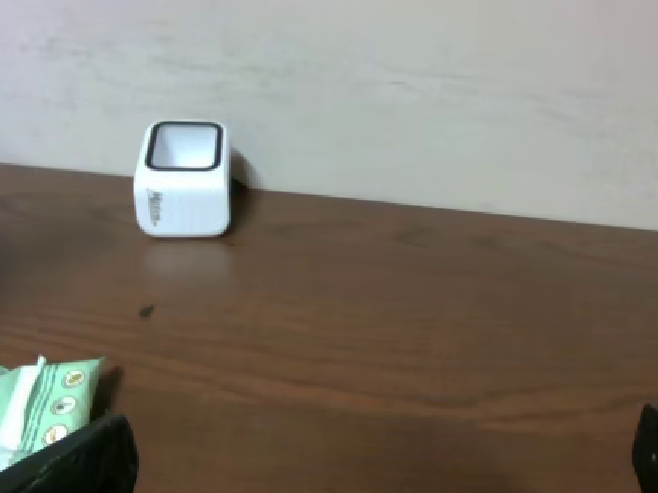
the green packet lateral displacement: 19.5 cm to the left
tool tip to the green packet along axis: 13.7 cm
